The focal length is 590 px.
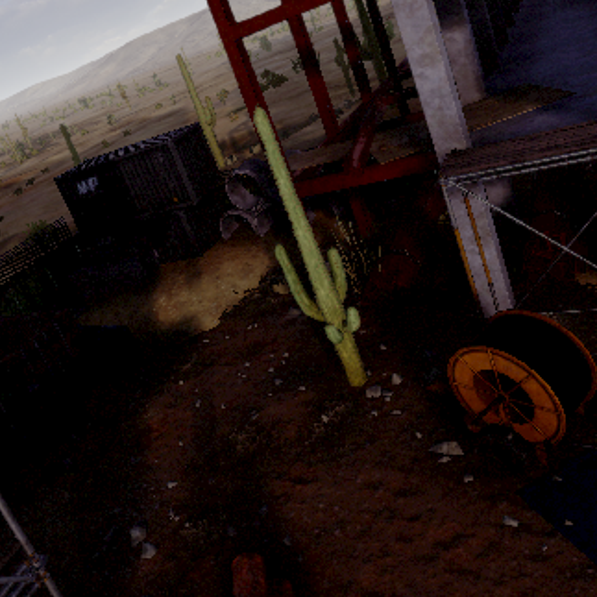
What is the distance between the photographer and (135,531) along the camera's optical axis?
11.5 meters

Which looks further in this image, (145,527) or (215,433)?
(215,433)

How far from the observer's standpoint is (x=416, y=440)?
11.6 m

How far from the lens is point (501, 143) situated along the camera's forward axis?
11.6 meters

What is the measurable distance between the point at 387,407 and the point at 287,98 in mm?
69741

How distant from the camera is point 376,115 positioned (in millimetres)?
16454

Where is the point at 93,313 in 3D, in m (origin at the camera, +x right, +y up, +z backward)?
(-7.87, -0.49, -21.92)

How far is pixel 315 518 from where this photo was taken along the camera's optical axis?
34.9 ft

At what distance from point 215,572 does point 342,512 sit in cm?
230

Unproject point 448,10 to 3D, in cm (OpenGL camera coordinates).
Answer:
(367, 722, -1444)

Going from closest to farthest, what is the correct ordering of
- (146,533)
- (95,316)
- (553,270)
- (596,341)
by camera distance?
(146,533) → (596,341) → (553,270) → (95,316)

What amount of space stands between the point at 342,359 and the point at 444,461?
3056 millimetres

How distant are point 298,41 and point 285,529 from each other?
12422 mm

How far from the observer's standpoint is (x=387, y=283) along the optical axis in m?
15.5

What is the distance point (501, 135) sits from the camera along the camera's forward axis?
12.8m

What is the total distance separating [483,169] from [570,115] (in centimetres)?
313

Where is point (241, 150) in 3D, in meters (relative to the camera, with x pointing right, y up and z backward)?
(-5.52, 13.98, -53.63)

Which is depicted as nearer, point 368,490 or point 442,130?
point 368,490

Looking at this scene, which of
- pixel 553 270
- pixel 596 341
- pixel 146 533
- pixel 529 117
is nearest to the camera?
pixel 146 533

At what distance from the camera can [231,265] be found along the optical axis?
2116 centimetres

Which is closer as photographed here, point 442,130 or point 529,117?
point 442,130

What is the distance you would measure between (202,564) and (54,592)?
557 centimetres

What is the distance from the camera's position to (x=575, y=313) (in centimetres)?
1327
